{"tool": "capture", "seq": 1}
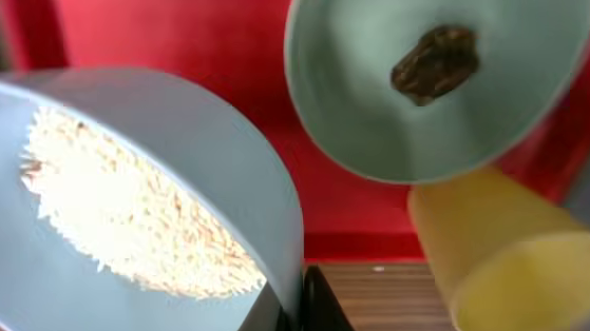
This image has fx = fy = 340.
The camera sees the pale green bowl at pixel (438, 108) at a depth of 0.175 m.
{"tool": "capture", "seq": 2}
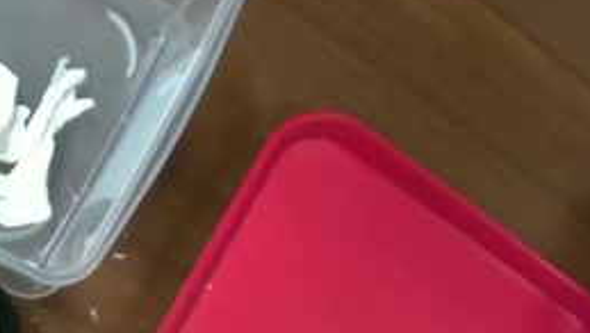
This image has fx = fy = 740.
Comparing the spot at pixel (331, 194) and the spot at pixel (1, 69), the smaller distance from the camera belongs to the spot at pixel (1, 69).
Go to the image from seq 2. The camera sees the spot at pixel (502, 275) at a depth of 0.505 m.
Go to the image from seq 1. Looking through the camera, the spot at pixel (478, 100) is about 0.162 m away.
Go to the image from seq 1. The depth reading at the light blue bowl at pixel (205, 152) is 0.076 m.
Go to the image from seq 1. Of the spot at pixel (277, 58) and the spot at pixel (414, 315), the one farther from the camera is the spot at pixel (414, 315).
